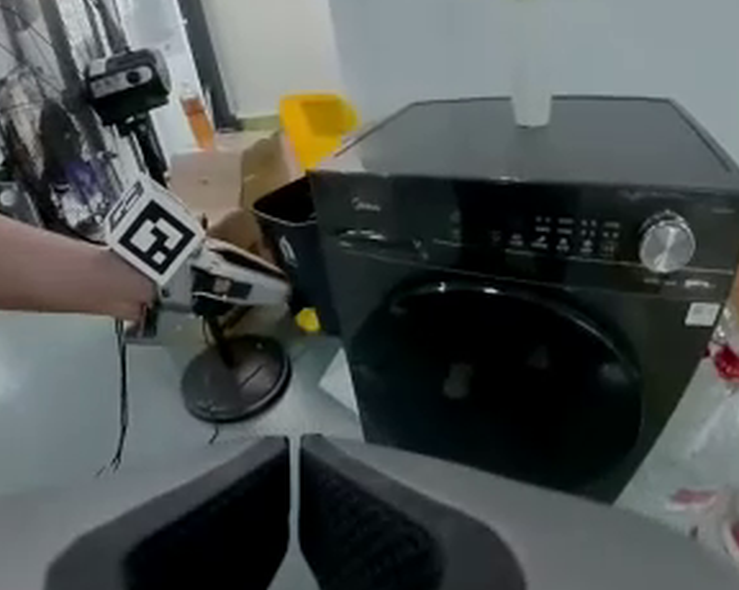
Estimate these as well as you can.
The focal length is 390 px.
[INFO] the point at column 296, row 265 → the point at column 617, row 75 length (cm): 112
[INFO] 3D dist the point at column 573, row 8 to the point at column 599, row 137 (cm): 58
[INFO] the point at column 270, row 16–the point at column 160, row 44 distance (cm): 81
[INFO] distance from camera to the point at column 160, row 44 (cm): 170
